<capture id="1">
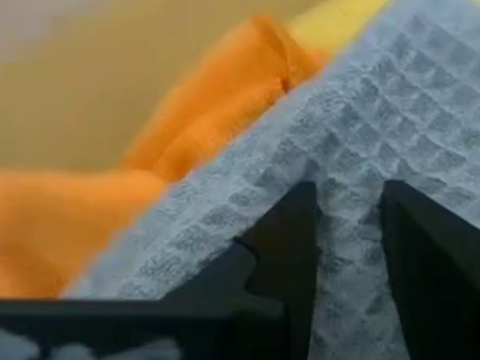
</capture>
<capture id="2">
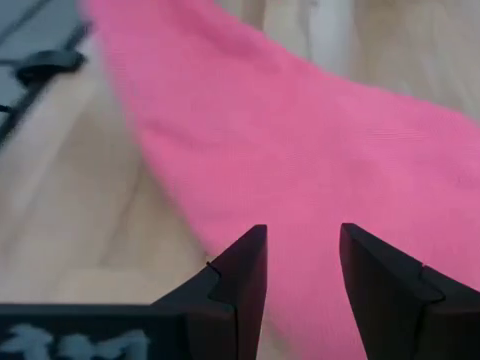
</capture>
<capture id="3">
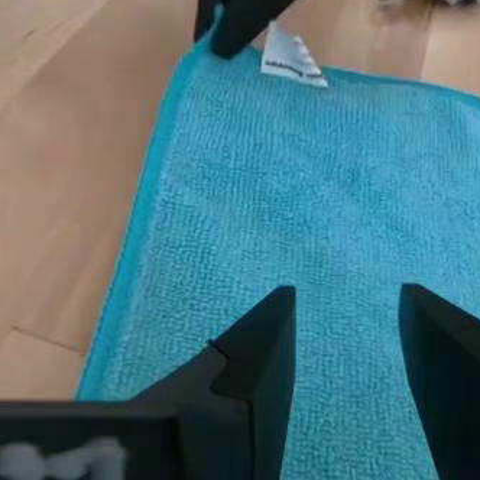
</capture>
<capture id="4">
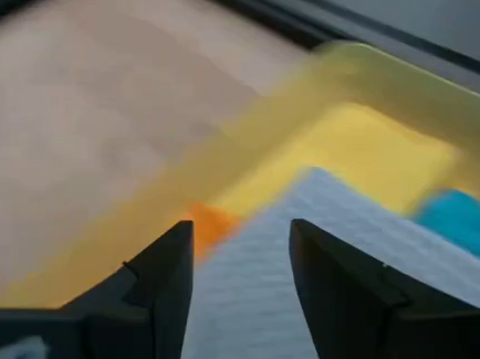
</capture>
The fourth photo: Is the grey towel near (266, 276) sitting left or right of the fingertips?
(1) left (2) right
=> 2
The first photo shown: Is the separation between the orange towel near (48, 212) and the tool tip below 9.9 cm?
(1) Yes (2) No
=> 1
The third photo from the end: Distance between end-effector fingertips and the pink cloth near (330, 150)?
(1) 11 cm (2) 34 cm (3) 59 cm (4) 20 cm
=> 1
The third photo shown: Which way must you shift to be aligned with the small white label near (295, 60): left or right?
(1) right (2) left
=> 2
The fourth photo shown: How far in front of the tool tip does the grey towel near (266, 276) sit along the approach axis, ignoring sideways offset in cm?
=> 2 cm
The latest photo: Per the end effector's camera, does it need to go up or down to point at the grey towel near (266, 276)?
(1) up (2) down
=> 2
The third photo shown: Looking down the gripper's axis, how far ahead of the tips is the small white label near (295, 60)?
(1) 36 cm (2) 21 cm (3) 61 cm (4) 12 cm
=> 4
